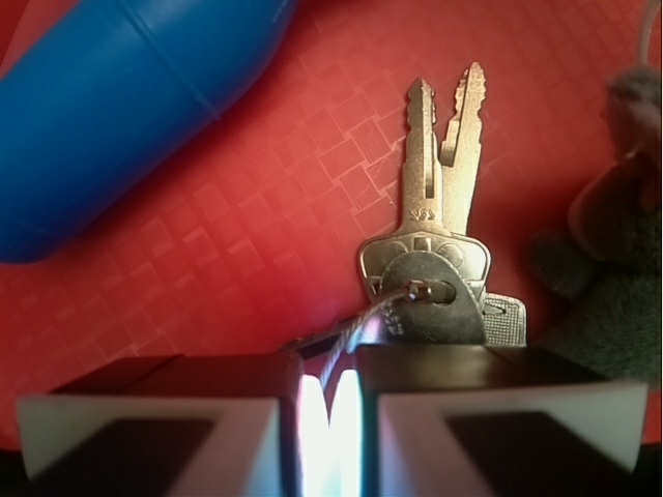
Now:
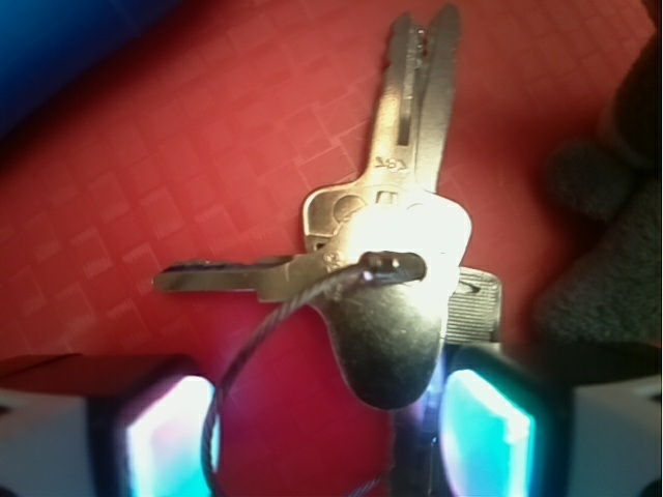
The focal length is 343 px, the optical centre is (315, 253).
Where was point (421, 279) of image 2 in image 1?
[452, 300]
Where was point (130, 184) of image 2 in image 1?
[218, 236]
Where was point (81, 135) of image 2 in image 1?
[172, 197]
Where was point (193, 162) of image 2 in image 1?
[268, 216]
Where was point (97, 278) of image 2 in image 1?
[198, 312]
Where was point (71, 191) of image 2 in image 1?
[170, 243]
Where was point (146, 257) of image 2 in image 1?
[236, 293]
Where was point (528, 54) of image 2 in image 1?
[541, 103]
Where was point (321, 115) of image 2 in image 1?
[369, 171]
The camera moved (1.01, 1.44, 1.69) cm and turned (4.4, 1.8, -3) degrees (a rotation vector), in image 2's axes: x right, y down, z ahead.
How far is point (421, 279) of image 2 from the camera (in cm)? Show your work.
In image 1: (452, 300)
Lens distortion: small
With the camera's turn undone = (452, 300) rotated by (-4.4, -1.8, 3) degrees = (438, 333)
Disparity in y = 333 - 279 = 54 px
Pixels from centre = 333 - 253 = 80 px
Depth = (focal length × move down - pixels from centre × move ahead) / disparity = (343 × 1.44 - 80 × 1.69) / 54 = (493.92 - 135.2) / 54 = 358.72 / 54 = 6.6 cm
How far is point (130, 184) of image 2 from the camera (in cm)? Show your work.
In image 1: (218, 236)
Lens distortion: small
With the camera's turn undone = (218, 236) rotated by (-4.4, -1.8, 3) degrees = (207, 257)
Disparity in x = 207 - 130 = 77 px
Pixels from centre = 207 - 315 = -108 px
Depth = (focal length × move right - pixels from centre × move ahead) / disparity = (343 × 1.01 - (-108) × 1.69) / 77 = (346.43 - (-182.52)) / 77 = 528.95 / 77 = 6.9 cm
